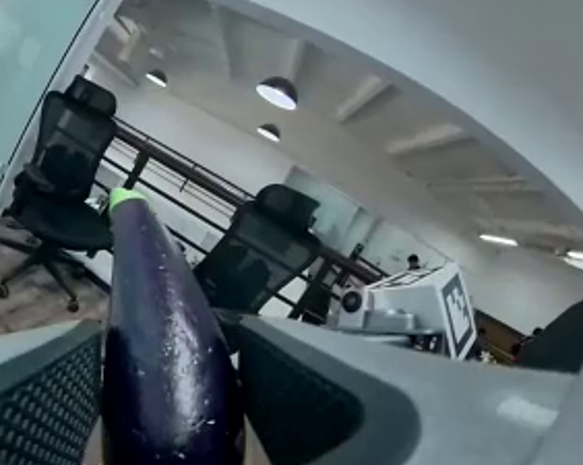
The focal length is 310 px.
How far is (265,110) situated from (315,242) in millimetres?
4047

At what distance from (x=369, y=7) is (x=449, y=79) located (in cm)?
71.9

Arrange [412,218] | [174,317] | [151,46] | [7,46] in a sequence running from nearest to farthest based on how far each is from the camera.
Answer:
[174,317], [7,46], [151,46], [412,218]

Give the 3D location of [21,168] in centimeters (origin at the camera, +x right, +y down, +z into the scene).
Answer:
(-180.8, -37.9, 156.1)

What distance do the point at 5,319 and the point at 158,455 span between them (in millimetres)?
1617

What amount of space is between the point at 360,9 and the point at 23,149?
2.518m

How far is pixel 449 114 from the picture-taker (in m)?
2.109

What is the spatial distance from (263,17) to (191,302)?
2313mm

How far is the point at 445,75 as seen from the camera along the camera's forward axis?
6.459ft

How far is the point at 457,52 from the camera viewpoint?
77.68 inches

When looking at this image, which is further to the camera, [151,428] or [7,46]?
[7,46]

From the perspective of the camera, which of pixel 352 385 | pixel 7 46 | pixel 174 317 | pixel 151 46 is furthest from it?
pixel 151 46

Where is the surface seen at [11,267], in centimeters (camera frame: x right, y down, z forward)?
(-154.9, 28.6, 132.8)

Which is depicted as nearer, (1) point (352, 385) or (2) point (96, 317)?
(1) point (352, 385)

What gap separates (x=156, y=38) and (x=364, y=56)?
4182 millimetres

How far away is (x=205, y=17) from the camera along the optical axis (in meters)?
4.189

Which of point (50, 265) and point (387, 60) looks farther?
point (387, 60)

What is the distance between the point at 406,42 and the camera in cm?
191.1

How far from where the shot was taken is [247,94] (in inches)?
192.27

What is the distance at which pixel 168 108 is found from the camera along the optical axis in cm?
471.6

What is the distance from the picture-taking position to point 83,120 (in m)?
1.461

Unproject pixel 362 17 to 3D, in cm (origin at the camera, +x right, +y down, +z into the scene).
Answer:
(56.5, -137.9, 185.3)

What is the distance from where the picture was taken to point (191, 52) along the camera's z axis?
4.511 metres
